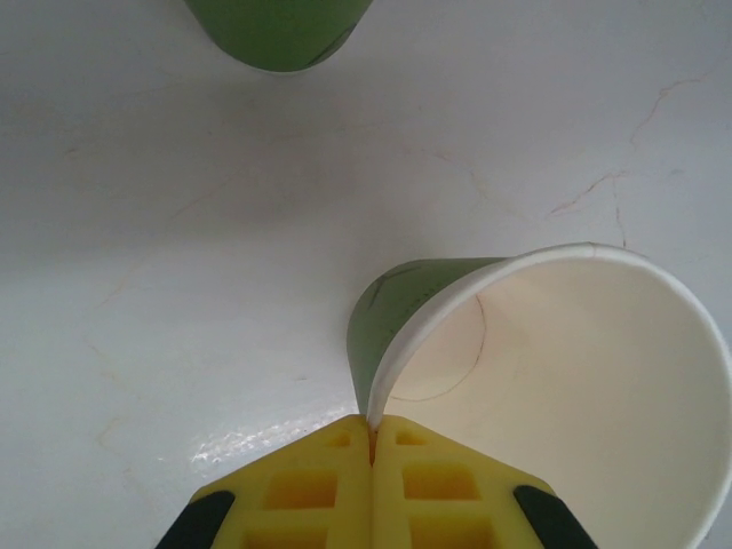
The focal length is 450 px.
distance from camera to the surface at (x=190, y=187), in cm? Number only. 18.2
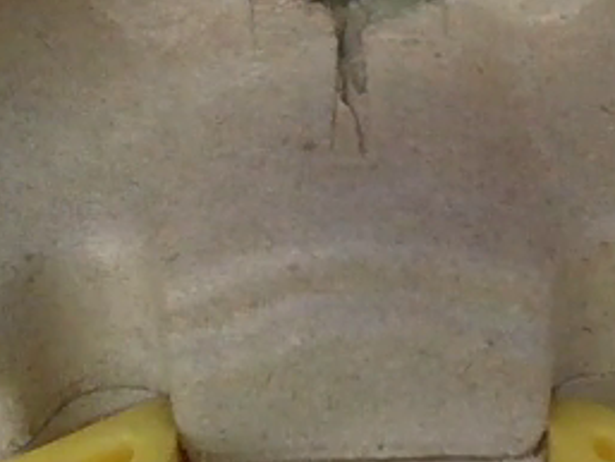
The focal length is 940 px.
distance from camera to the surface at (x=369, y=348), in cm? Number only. 8.1
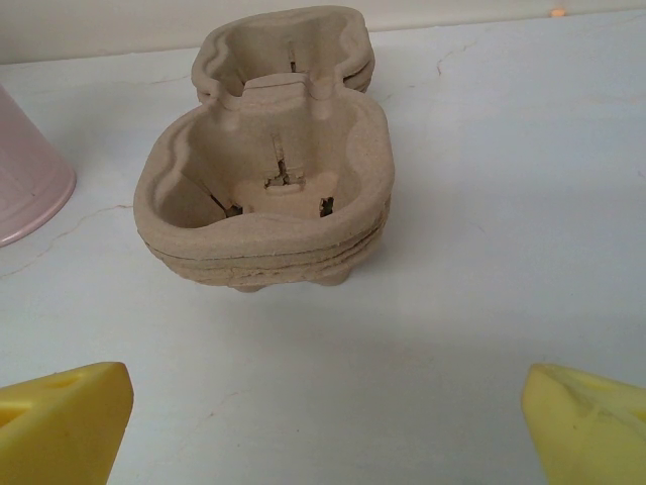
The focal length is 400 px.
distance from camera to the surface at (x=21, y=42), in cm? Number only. 49.5
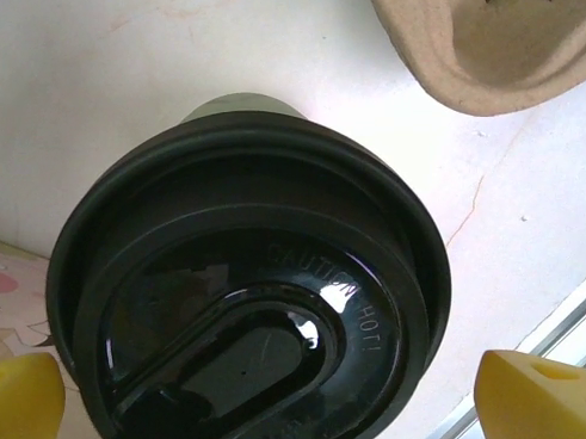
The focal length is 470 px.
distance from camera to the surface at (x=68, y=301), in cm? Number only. 9.7
